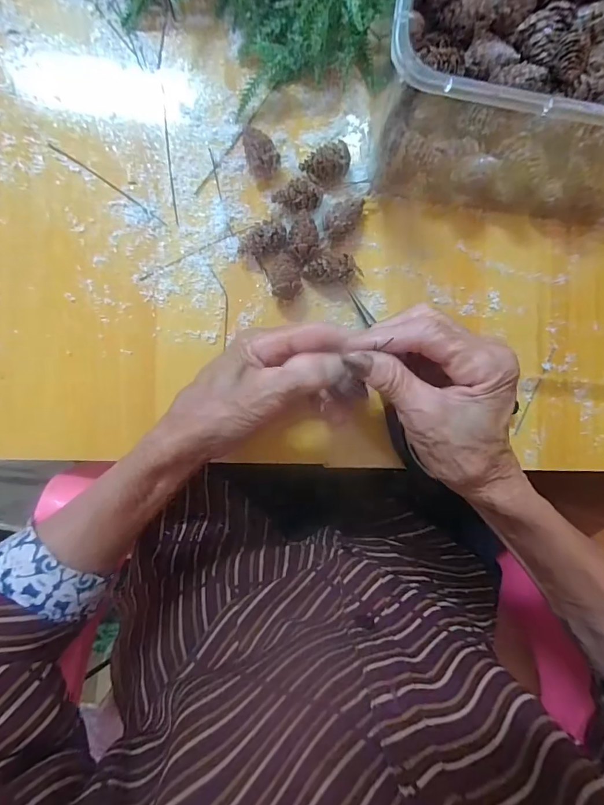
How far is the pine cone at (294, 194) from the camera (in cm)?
30.6
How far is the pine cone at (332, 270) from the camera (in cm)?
31.2
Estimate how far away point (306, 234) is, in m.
0.298
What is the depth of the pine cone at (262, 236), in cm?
30.4
